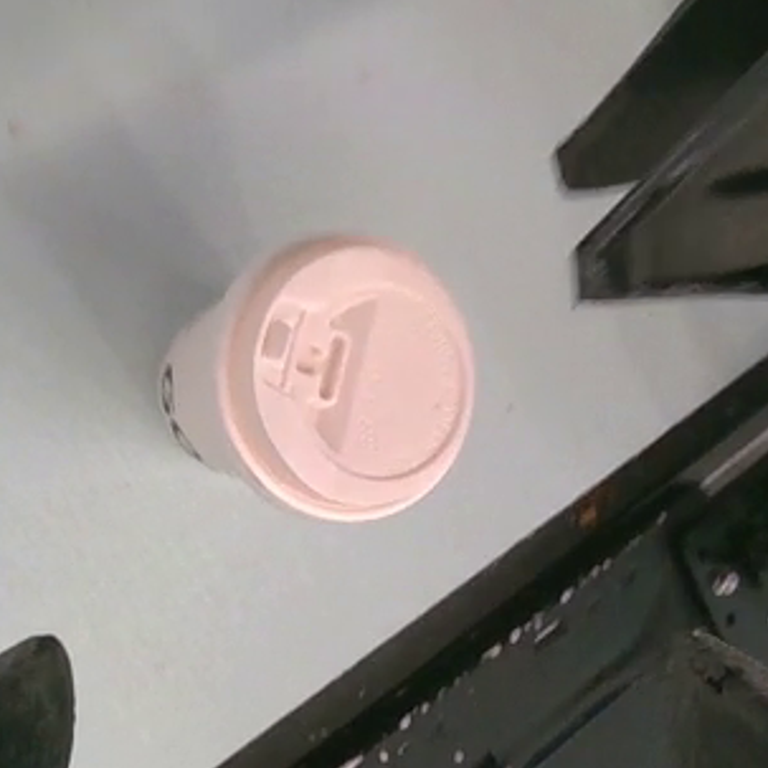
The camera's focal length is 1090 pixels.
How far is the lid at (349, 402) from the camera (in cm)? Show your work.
Physical size ≈ 8.3 cm
Edge pixels: (349, 239), (349, 518)
Apparent size = 518 - 239 = 279 px
Distance from the camera = focal length × physical size / apparent size = 1090 × 8.3 / 279 = 32.4 cm
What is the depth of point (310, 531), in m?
0.46
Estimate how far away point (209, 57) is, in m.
0.42
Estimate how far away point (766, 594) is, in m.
0.57
